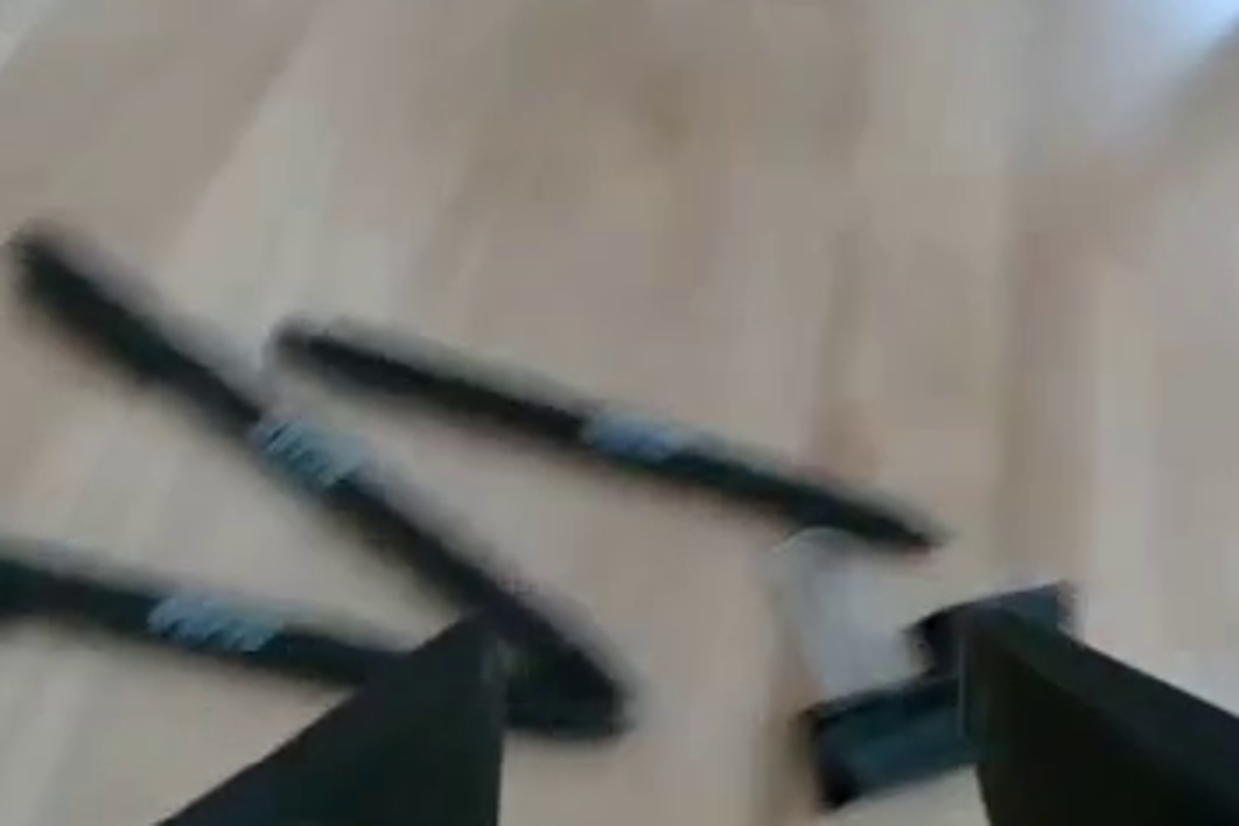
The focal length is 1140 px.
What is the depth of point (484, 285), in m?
0.243
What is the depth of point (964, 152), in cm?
32.1
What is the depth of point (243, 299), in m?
0.221
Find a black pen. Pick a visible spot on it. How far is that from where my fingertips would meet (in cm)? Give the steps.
Where the fingertips would meet: pixel (723, 651), depth ~ 11.0 cm
Black pen: pixel (393, 365), depth ~ 22.0 cm
Ahead = object depth - fingertip depth = 22.0 - 11.0 = 11.0 cm
Right of the fingertips ~ -5.4 cm
Down from the fingertips ~ -3.6 cm
Straight-line distance = sqrt(ahead**2 + right**2 + down**2) = sqrt(11.0**2 + (-5.4)**2 + (-3.6)**2) = 12.8 cm
